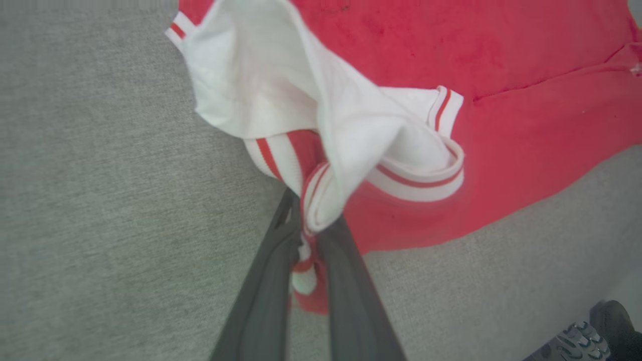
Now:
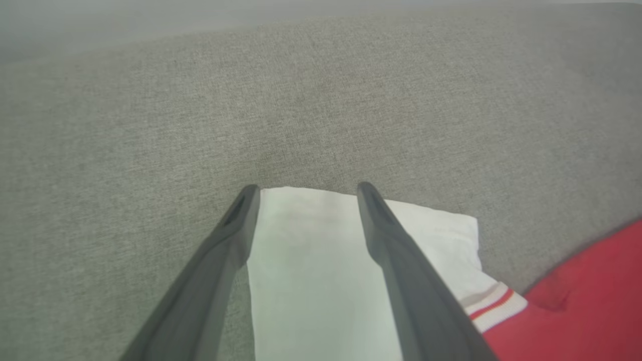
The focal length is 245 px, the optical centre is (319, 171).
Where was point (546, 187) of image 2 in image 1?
out of view
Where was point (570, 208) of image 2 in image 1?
out of view
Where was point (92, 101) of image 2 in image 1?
out of view
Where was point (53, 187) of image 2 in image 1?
out of view
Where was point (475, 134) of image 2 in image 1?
out of view
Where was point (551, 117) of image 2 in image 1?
out of view
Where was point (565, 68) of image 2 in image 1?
out of view
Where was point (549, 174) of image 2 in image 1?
out of view
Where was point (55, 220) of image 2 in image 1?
out of view
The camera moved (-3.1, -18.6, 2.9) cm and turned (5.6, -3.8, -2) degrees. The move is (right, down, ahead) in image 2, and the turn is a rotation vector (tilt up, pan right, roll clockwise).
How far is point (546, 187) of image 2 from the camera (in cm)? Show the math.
Same point in image 1: out of view, so can't triangulate
Depth ≈ 18.5 cm
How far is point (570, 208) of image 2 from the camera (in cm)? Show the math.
Same point in image 1: out of view, so can't triangulate
Depth ≈ 18.2 cm
